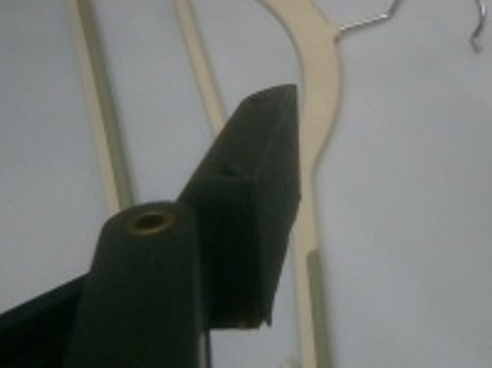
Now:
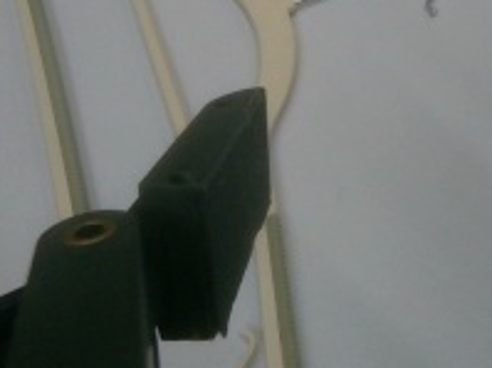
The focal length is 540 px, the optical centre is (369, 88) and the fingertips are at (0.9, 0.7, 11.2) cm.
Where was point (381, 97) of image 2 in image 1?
[422, 135]
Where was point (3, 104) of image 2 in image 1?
[54, 114]
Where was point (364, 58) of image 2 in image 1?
[407, 92]
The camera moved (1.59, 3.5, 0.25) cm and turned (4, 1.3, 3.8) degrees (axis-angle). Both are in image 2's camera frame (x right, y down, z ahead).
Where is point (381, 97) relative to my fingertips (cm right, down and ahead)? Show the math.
In image 1: (422, 135)
Lens distortion: small
Corrected for the turn = (422, 135) rotated by (-4, -1.3, -3.8) degrees = (414, 170)
Disparity in y = 170 - 97 = 73 px
Pixels from centre = 170 - 88 = 82 px
Depth = (focal length × move down - pixels from centre × move ahead) / disparity = (540 × 3.5 - 82 × 0.25) / 73 = (1890 - 20.5) / 73 = 1869.5 / 73 = 25.6 cm
Right of the camera = (x - centre x) × depth / focal length = (381 - 369) × 25.6 / 540 = 0.6 cm
Down from the camera = (y - centre y) × depth / focal length = (97 - 88) × 25.6 / 540 = 0.4 cm
Offset = (right, down, depth) - fingertips = (0.6, 0.4, 25.6) - (0.9, 0.7, 11.2) = (-0.3, -0.3, 14.4) cm
Between the fingers? no
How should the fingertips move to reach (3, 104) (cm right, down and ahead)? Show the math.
In image 1: (54, 114)
Lens distortion: small
Corrected for the turn = (54, 114) rotated by (-4, -1.3, -3.8) degrees = (39, 174)
Disparity in y = 174 - 104 = 70 px
Pixels from centre = 174 - 88 = 86 px
Depth = (focal length × move down - pixels from centre × move ahead) / disparity = (540 × 3.5 - 86 × 0.25) / 70 = (1890 - 21.5) / 70 = 1868.5 / 70 = 26.7 cm
Right of the camera ≈ -18.3 cm
Down from the camera ≈ 0.8 cm
Offset = (right, down, depth) - fingertips = (-18.3, 0.8, 26.7) - (0.9, 0.7, 11.2) = (-19.2, 0.1, 15.5) cm
Between the fingers? no
